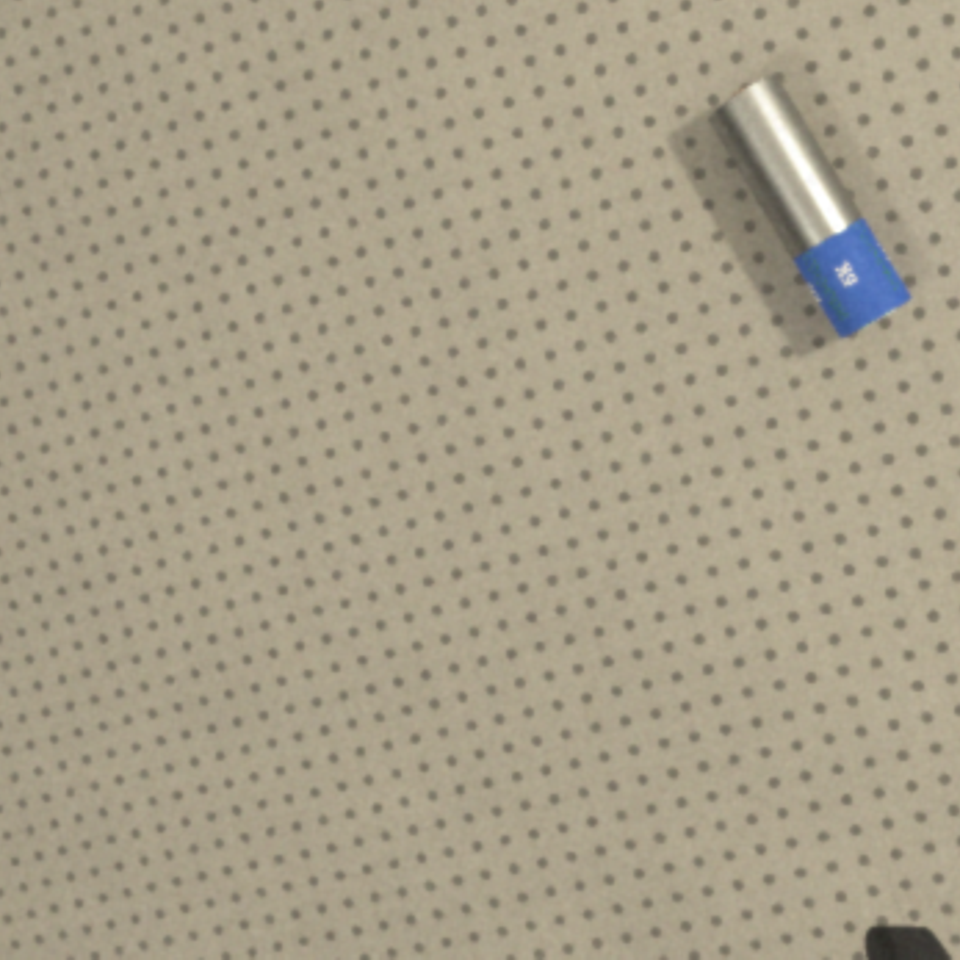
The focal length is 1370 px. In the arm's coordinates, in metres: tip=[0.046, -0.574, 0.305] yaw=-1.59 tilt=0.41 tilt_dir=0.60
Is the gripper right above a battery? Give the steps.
Battery: at (809, 206)
Where the gripper would land: (637, 525)
Error right in the picture ≈ 0.043 m
Error up in the picture ≈ 0.090 m
Picture right, in the arm's axes = (cos(yaw), sin(yaw)) = (cos(-1.59), sin(-1.59)) = (-0.019, -1.000)
Picture up, in the arm's axes = (-sin(yaw), cos(yaw)) = (1.000, -0.019)
Move = error right × picture right + error up × picture up = 0.043 × (-0.019, -1.000) + 0.090 × (1.000, -0.019) = (0.089, -0.045) m
Goal = tip + move = (0.046, -0.574) + (0.089, -0.045) = (0.135, -0.619) m
Distance to move = √(0.089² + (-0.045)²) = 0.100 m
Lined up (within 0.02 m)? 0.100 ≥ 0.02, so no
